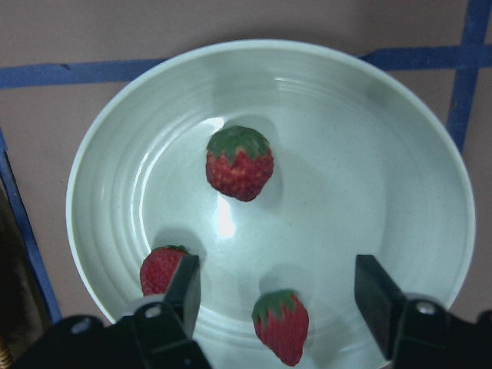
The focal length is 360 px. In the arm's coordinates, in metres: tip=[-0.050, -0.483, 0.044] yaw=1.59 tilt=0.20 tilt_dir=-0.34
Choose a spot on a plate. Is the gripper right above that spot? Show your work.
Plate: pixel (370, 178)
Spot straight below the gripper: (279, 229)
Gap right in the image ≈ 0.044 m
Gap up in the image ≈ 0.030 m
Image right, in the arm's axes = (cos(yaw), sin(yaw)) = (cos(1.59), sin(1.59)) = (-0.019, 1.000)
Image up, in the arm's axes = (-sin(yaw), cos(yaw)) = (-1.000, -0.019)
Move = gap right · image right + gap up · image up = 0.044 · (-0.019, 1.000) + 0.030 · (-1.000, -0.019) = (-0.031, 0.043) m
New position = tip + move = (-0.050, -0.483) + (-0.031, 0.043) = (-0.081, -0.440) m
Distance to move = √((-0.031)² + 0.043²) = 0.053 m
Lined up (within 0.02 m)? 0.053 ≥ 0.02, so no
